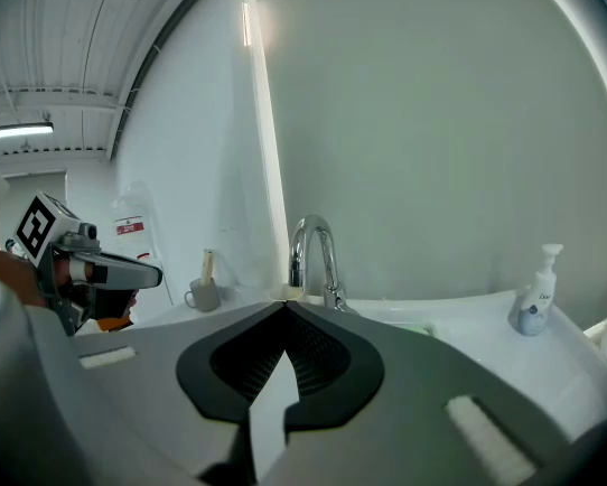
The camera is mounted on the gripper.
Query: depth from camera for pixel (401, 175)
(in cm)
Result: Pixel (401, 175) sits about 40.1 cm away.
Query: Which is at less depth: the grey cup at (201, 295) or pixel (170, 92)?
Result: The grey cup at (201, 295), I think.
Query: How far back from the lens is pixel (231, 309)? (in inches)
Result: I'd estimate 19.3 in.
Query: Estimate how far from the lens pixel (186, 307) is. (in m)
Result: That's 0.473 m.
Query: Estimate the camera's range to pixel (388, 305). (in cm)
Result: 34.6 cm.
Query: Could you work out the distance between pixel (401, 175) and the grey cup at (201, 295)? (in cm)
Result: About 67.7 cm apart.
